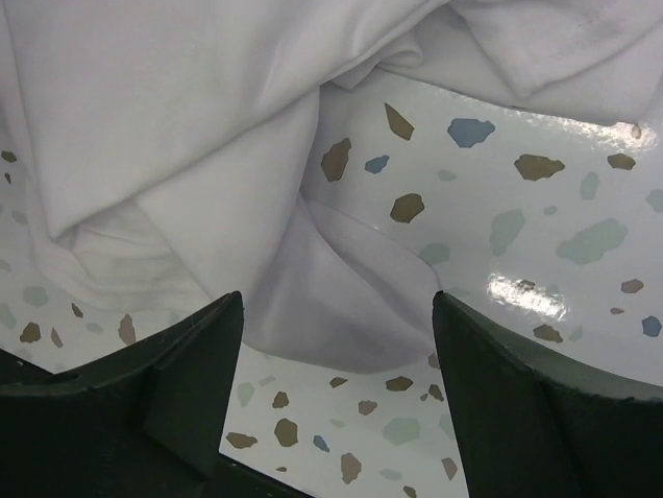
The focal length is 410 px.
### Which would the camera see as farther away: the spot at (49, 338) or the spot at (198, 395)?
The spot at (49, 338), it's more distant.

### Tell me: the spot at (531, 480) or the spot at (563, 290), which is nearer the camera?
Looks like the spot at (531, 480).

### How far away does the spot at (234, 416) sit from the point where this was shot (centimetres)?
The spot at (234, 416) sits about 23.9 cm away.

### Are the camera and the spot at (24, 39) separated by more than 30 cm? Yes or no?
No

### the depth at the spot at (179, 107) (centimetres)?
Around 15.7 cm.

### If you measured straight from the spot at (531, 480) to the spot at (49, 338) with a ruler, what would you get (centimetres)?
It's about 28.6 cm.

